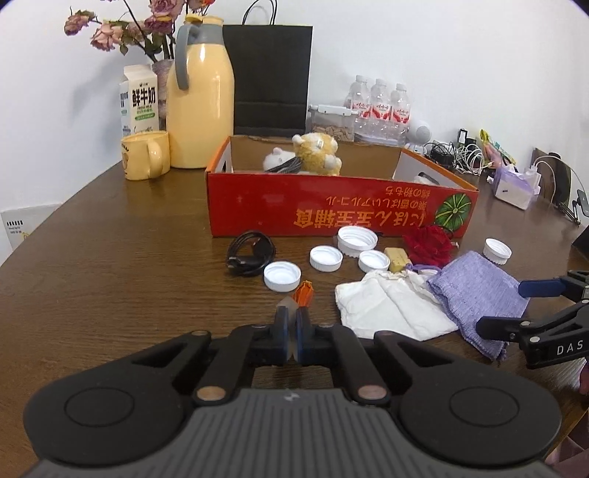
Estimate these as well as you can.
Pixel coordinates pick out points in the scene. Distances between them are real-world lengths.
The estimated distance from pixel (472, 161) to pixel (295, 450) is 93.8 cm.
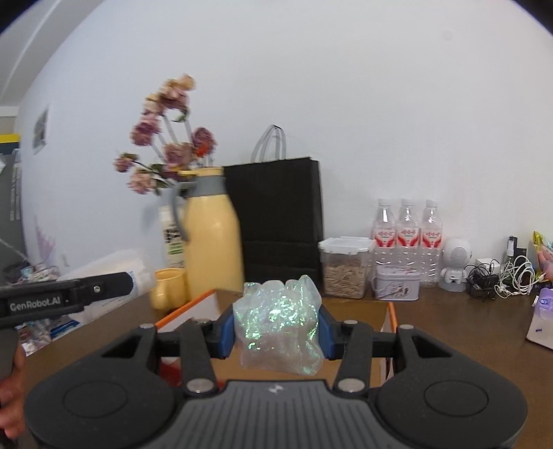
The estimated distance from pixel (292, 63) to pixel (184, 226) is 55.4 cm.
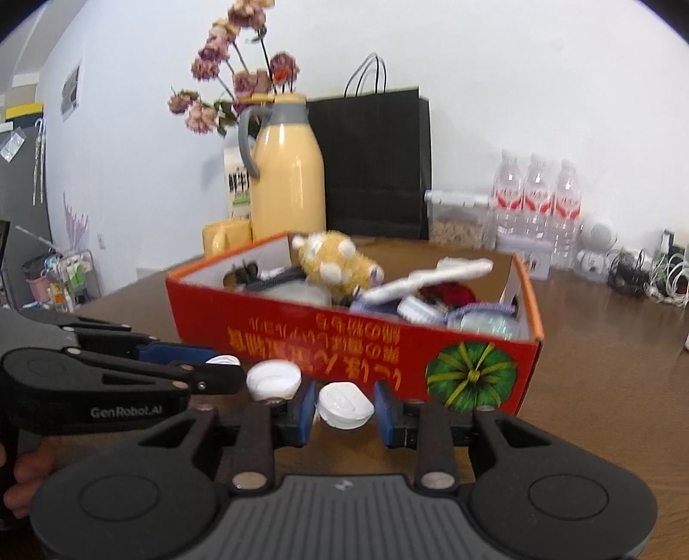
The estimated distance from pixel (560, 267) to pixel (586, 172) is 21.5 cm.
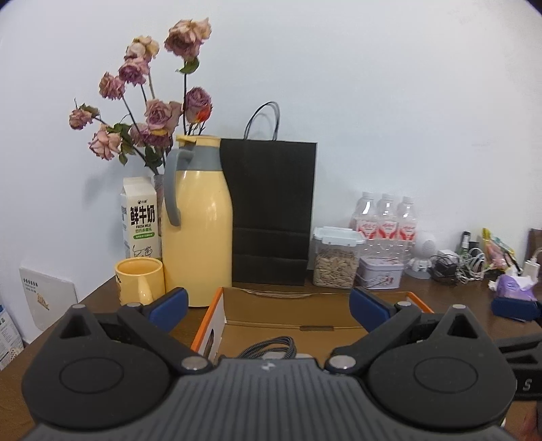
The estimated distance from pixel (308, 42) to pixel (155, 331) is 75.5 cm.
